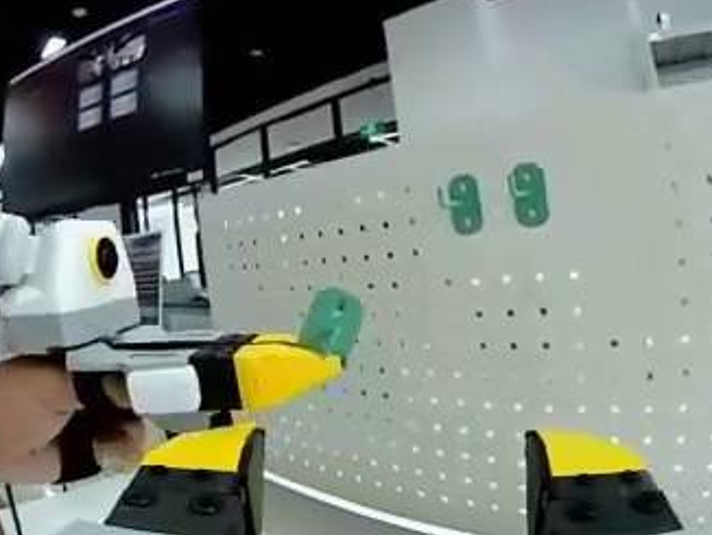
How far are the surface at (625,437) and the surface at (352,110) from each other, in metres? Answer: 4.0 m
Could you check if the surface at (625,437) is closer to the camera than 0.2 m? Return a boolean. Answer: False
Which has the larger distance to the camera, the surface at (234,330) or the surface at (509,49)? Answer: The surface at (509,49)
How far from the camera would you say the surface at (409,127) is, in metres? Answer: 3.0 m
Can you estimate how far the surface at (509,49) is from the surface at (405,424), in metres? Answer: 2.9 m
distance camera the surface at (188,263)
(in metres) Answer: 5.0 m
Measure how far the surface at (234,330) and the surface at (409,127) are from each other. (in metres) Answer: 2.7 m
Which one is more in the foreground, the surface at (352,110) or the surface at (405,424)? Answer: The surface at (405,424)
